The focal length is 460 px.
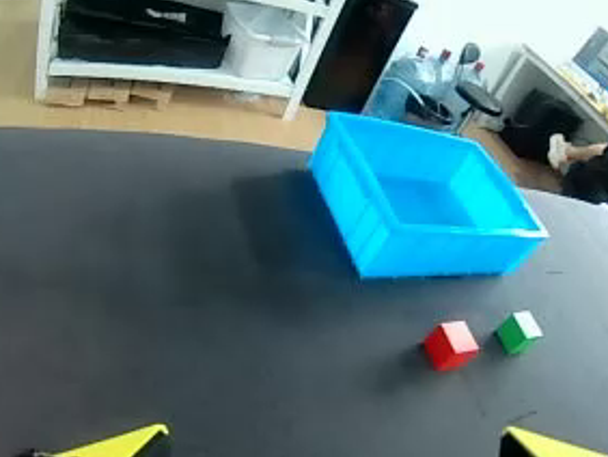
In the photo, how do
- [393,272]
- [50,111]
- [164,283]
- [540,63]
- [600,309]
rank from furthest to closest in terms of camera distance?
[540,63]
[50,111]
[600,309]
[393,272]
[164,283]

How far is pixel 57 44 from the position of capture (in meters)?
1.51

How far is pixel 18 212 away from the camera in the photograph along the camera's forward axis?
12.57 inches

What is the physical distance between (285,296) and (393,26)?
1.94 m

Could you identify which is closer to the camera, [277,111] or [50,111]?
[50,111]

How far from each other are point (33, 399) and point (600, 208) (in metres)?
1.01

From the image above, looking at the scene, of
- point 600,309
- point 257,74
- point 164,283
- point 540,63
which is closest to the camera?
point 164,283

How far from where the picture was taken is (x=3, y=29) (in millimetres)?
1840

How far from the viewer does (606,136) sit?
251.4 centimetres

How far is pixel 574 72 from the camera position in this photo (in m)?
2.57

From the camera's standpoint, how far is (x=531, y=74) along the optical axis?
8.586ft

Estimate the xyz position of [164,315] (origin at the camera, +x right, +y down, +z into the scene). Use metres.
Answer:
(-0.099, 0.060, 0.306)

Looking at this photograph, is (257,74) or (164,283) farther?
(257,74)

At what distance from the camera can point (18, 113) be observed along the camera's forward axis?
144.8 centimetres

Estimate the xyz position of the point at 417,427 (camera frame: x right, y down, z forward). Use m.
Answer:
(0.083, 0.147, 0.307)

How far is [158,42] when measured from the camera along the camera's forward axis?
1.64m

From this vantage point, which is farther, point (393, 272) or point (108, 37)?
point (108, 37)

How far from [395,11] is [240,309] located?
1947 millimetres

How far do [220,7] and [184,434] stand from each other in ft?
6.57

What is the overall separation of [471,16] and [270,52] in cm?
128.7

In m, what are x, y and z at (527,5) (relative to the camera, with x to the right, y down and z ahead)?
(1.335, -1.412, 2.314)

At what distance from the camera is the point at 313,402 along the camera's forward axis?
0.30 m

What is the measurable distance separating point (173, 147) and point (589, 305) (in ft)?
1.82
